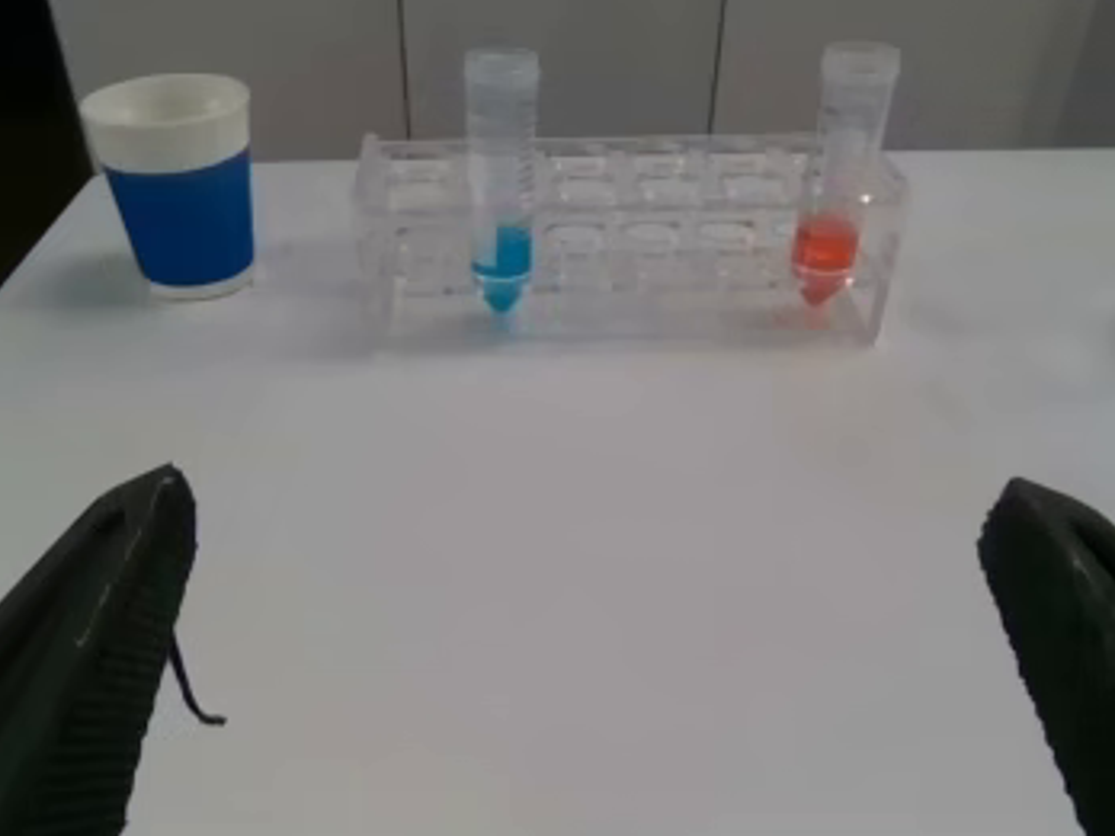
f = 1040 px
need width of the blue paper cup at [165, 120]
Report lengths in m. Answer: It measures about 0.065 meters.
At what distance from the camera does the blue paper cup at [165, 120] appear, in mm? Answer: It's 507 millimeters away.
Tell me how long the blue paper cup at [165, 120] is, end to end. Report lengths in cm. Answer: close to 10.7 centimeters
